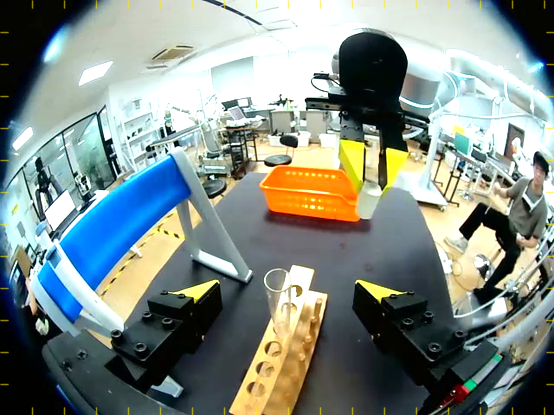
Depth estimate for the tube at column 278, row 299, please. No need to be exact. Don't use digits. Fourteen centimetres.
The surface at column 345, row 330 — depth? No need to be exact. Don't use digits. Twenty-six centimetres.
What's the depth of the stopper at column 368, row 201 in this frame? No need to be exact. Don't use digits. Thirteen centimetres.
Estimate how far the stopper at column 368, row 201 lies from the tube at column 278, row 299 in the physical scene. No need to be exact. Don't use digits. Ten centimetres.
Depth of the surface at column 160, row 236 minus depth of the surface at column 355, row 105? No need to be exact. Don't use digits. One hundred forty-eight centimetres.
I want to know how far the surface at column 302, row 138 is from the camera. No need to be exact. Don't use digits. Three hundred forty-four centimetres.
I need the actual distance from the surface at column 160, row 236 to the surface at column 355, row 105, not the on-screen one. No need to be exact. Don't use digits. Two hundred eight centimetres.
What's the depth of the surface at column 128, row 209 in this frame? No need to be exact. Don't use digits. Sixteen centimetres.
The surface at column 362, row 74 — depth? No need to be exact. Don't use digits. Thirteen centimetres.
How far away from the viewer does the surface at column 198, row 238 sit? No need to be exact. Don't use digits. Forty-six centimetres.
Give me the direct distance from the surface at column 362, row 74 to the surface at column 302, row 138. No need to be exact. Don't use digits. Three hundred sixty-one centimetres.
